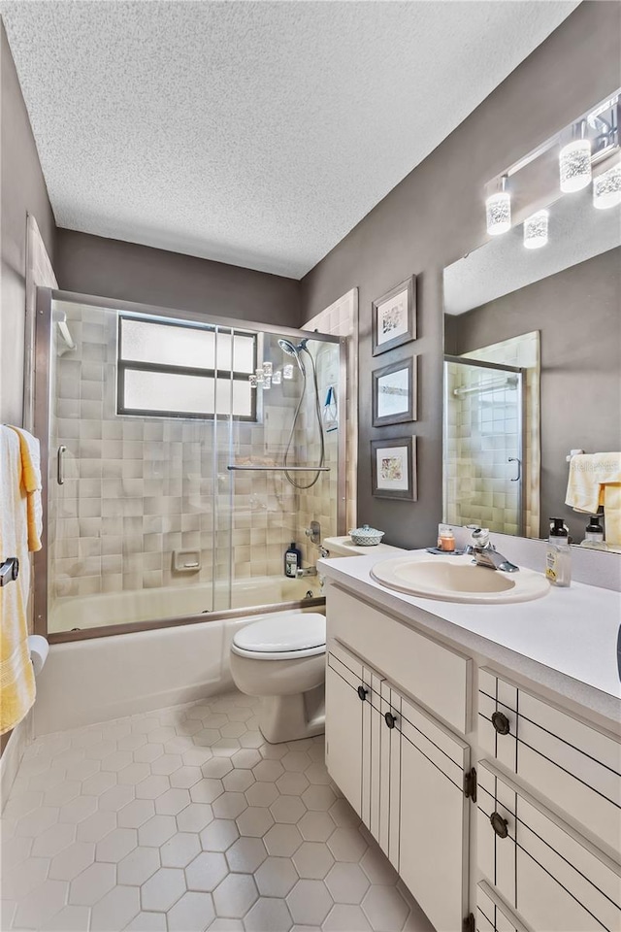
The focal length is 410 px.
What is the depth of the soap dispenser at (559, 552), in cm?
113.0
